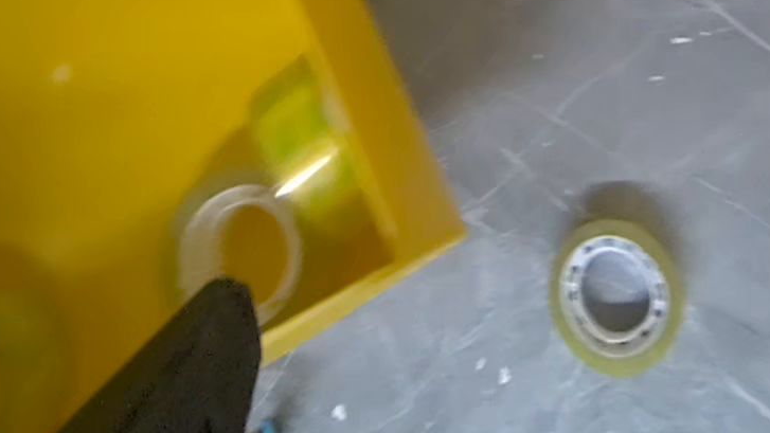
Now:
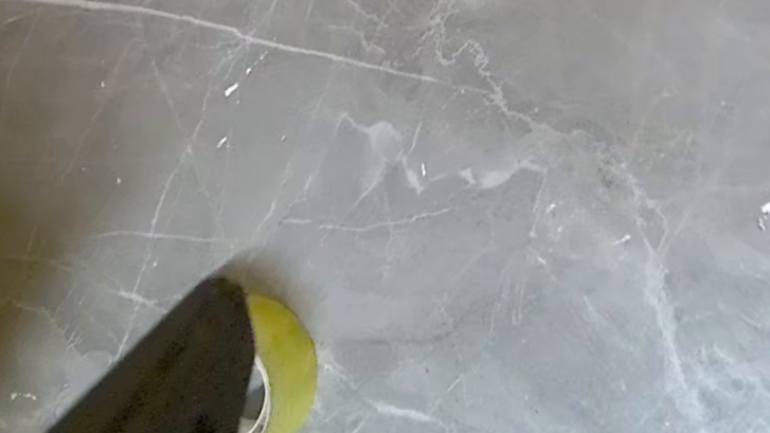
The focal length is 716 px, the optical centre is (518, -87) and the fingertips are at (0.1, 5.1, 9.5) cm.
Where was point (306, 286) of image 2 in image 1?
[695, 243]
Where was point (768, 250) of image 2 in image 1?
out of view
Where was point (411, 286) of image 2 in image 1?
out of view
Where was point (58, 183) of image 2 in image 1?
[476, 26]
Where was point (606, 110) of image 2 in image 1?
out of view
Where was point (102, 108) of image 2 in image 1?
out of view
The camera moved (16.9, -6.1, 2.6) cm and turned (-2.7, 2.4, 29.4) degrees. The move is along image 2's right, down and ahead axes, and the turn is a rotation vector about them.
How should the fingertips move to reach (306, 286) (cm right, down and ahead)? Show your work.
Same point in image 1: (695, 243)
Lens distortion: small
With the camera's turn undone = (695, 243) rotated by (2.7, -2.4, -29.4) degrees = (788, 83)
Shift in x = 788 - 306 = 482 px
Pixels from centre = 788 - 518 = 270 px
Depth = (focal length * move right - pixels from centre * move ahead) / shift = (716 * 16.9 - 270 * 2.6) / 482 = (12100.4 - 702) / 482 = 11398.4 / 482 = 23.6 cm
Right of the camera ≈ -7.1 cm
Down from the camera ≈ 11.6 cm
Offset = (right, down, depth) - fingertips = (-7.1, 11.6, 23.6) - (0.1, 5.1, 9.5) = (-7.2, 6.5, 14.1) cm
Between the fingers? no
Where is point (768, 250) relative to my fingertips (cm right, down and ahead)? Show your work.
Same point in image 1: out of view, so can't triangulate
Depth ≈ 20.4 cm
Right of the camera ≈ 7.1 cm
Down from the camera ≈ 9.0 cm
Offset = (right, down, depth) - fingertips = (7.1, 9.0, 20.4) - (0.1, 5.1, 9.5) = (7.0, 3.9, 10.9) cm
Between the fingers? no
